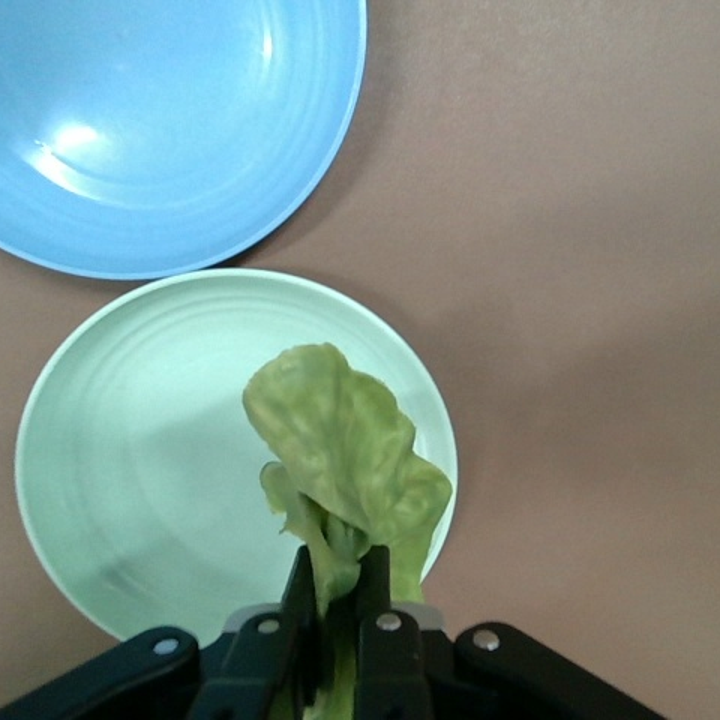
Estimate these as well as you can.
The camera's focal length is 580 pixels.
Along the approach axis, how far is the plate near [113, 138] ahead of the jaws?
approximately 0.106m
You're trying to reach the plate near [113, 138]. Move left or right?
left
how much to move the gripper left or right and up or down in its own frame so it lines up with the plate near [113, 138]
0.105m left, then 0.146m up
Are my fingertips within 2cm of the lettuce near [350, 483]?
no
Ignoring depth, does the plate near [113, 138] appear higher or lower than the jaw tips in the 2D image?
higher
